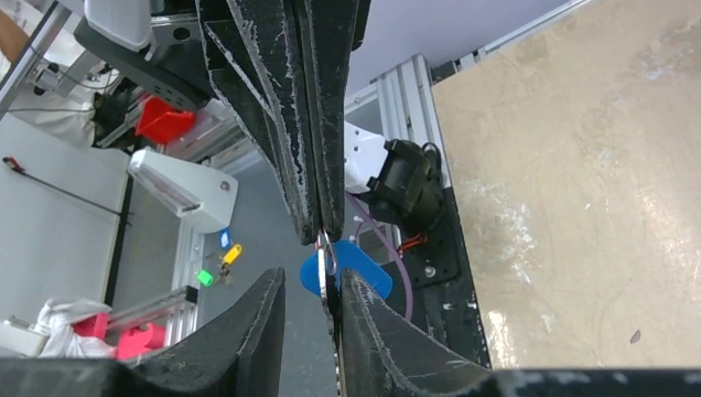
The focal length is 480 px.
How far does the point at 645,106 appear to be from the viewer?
0.567m

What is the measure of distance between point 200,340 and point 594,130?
600 mm

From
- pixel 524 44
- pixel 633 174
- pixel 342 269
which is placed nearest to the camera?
pixel 342 269

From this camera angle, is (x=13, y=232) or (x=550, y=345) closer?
(x=550, y=345)

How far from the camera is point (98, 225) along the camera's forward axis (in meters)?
2.723

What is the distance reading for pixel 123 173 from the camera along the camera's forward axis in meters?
3.011

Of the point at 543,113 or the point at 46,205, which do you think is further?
the point at 46,205

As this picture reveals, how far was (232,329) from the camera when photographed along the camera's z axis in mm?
91

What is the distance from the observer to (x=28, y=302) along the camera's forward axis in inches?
87.84

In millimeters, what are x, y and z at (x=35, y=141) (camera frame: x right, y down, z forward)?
(-1780, -322, 2567)

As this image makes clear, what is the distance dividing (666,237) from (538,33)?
1.127 feet

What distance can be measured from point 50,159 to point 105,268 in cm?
69.9

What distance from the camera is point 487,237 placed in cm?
60.3

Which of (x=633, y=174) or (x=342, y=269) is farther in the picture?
(x=633, y=174)

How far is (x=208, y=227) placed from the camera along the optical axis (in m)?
0.916

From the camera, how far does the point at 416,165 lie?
557 millimetres

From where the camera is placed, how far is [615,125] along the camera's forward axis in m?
0.577

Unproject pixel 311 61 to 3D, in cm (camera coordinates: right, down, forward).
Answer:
(-1.1, -3.7, 12.9)

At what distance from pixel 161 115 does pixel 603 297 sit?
1127 mm

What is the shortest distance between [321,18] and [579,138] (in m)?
0.545

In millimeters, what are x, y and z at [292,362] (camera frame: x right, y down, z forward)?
(-85, 237, 678)

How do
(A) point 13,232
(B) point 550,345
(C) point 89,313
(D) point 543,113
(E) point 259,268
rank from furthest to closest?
(A) point 13,232 > (C) point 89,313 > (E) point 259,268 > (D) point 543,113 > (B) point 550,345

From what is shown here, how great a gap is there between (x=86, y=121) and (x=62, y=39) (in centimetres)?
57.9
